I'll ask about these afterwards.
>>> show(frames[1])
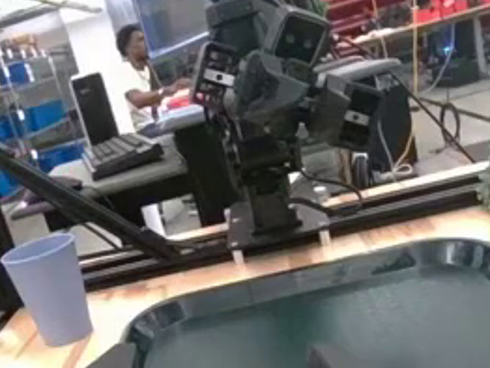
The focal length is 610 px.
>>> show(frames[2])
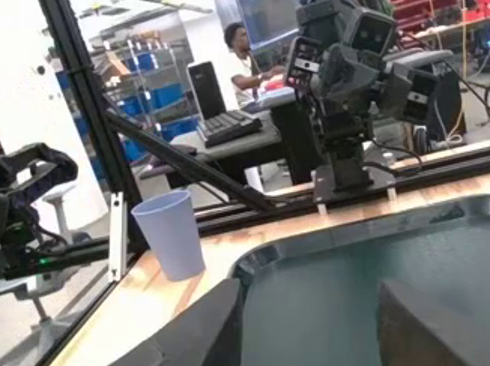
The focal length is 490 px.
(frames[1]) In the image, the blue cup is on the left.
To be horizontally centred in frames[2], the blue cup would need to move right.
